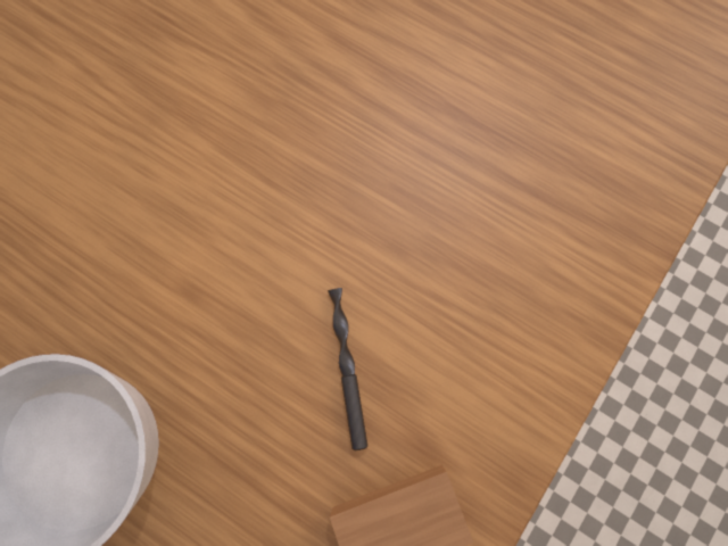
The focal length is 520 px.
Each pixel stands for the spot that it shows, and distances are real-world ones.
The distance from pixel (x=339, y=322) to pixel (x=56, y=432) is 20.5 cm.
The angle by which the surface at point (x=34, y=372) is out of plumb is 13 deg.
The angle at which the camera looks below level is 79 deg.
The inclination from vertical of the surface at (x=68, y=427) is 90 deg.
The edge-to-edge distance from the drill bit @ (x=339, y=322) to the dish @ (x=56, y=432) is 12.5 cm.
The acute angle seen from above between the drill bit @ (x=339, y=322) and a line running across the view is 81 deg.
